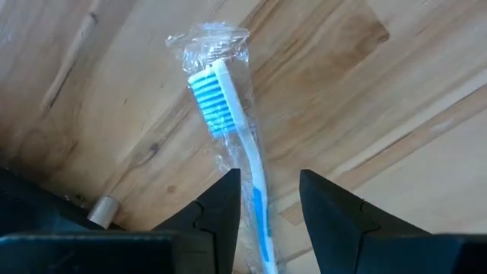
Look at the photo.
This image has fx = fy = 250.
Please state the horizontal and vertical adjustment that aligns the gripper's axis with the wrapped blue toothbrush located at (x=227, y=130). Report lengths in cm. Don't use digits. left two centimetres, up two centimetres
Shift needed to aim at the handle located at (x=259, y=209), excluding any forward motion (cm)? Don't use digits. left zero centimetres, down three centimetres
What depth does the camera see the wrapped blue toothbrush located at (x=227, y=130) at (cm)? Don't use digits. eleven centimetres
